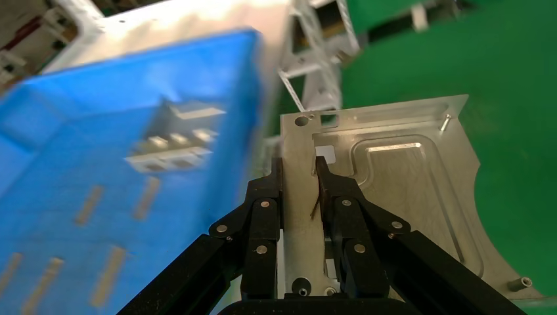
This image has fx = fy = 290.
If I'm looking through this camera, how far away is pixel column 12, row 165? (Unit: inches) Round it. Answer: Depth: 16 in.
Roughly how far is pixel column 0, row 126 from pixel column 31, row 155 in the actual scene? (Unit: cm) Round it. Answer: roughly 5 cm
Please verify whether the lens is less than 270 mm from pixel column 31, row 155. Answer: No.
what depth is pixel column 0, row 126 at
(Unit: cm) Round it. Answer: Its depth is about 39 cm.
